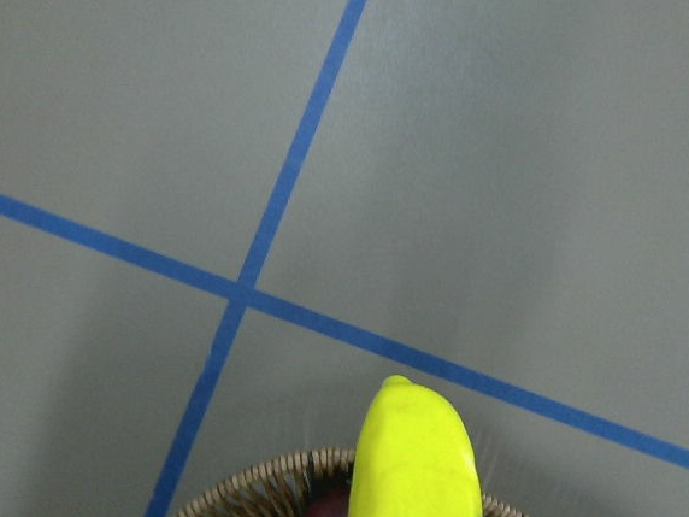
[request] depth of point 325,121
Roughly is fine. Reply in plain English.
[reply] 34 cm.
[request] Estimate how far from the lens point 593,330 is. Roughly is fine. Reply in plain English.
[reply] Approximately 34 cm.
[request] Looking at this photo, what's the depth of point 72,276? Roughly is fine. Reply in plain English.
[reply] Estimated at 32 cm.
